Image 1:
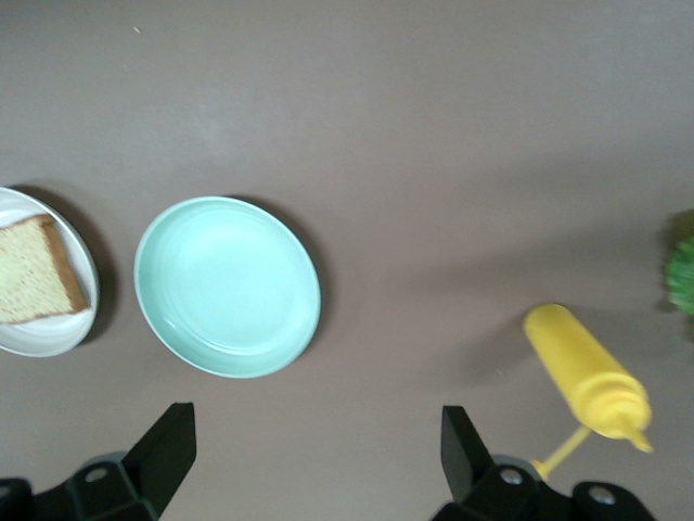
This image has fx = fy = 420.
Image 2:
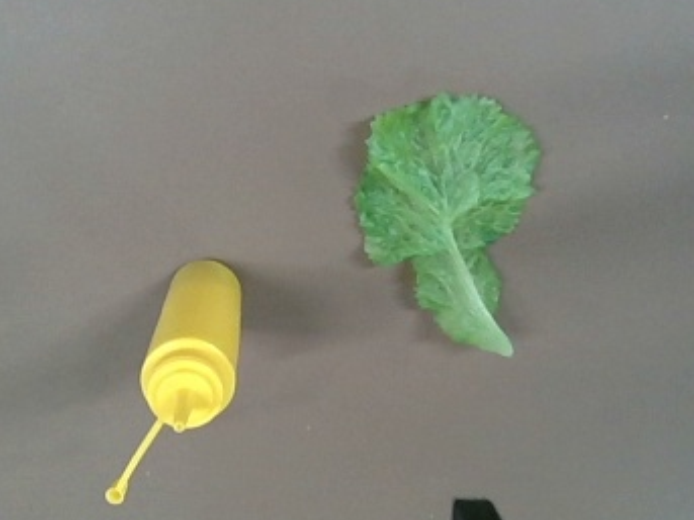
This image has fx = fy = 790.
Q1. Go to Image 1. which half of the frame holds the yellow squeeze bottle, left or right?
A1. Right

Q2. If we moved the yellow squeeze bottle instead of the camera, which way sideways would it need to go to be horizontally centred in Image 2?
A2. Right

